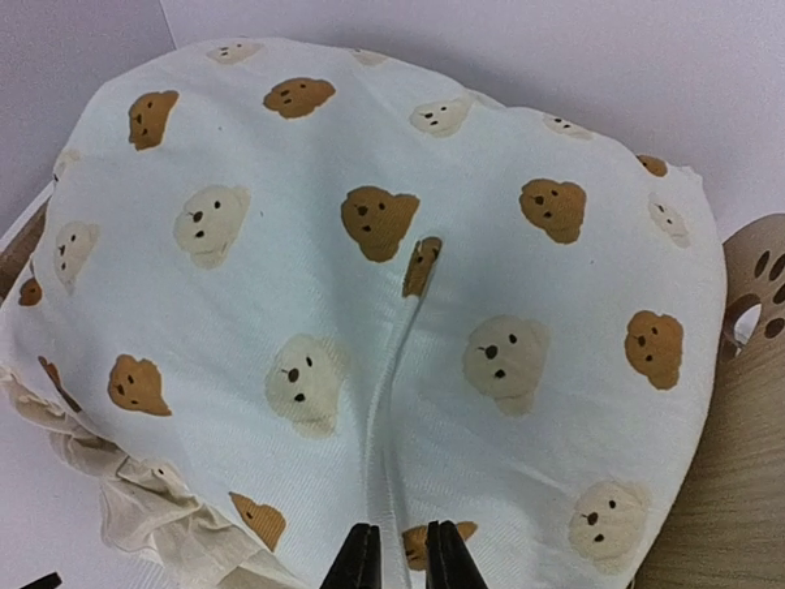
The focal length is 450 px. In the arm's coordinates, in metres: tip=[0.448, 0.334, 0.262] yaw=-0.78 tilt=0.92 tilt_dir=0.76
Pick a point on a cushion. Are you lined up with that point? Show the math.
Cushion: pixel (391, 326)
Spot straight below the gripper: (398, 534)
Gap right in the picture ≈ -0.002 m
Gap up in the picture ≈ 0.076 m
Picture right, in the arm's axes = (cos(yaw), sin(yaw)) = (cos(-0.78), sin(-0.78)) = (0.711, -0.703)
Picture up, in the arm's axes = (-sin(yaw), cos(yaw)) = (0.703, 0.711)
Move = gap right × picture right + gap up × picture up = -0.002 × (0.711, -0.703) + 0.076 × (0.703, 0.711) = (0.052, 0.055) m
Target = tip + move = (0.448, 0.334) + (0.052, 0.055) = (0.500, 0.389) m
Distance to move = √(0.052² + 0.055²) = 0.076 m
Lined up (within 0.02 m)? 0.076 ≥ 0.02, so no
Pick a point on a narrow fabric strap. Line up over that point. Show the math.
Narrow fabric strap: pixel (392, 355)
Spot straight below the gripper: (398, 534)
Gap right in the picture ≈ -0.002 m
Gap up in the picture ≈ 0.064 m
Picture right, in the arm's axes = (cos(yaw), sin(yaw)) = (cos(-0.78), sin(-0.78)) = (0.711, -0.703)
Picture up, in the arm's axes = (-sin(yaw), cos(yaw)) = (0.703, 0.711)
Move = gap right × picture right + gap up × picture up = -0.002 × (0.711, -0.703) + 0.064 × (0.703, 0.711) = (0.044, 0.047) m
Target = tip + move = (0.448, 0.334) + (0.044, 0.047) = (0.492, 0.381) m
Distance to move = √(0.044² + 0.047²) = 0.064 m
Lined up before the move (within 0.02 m)? 0.064 ≥ 0.02, so no
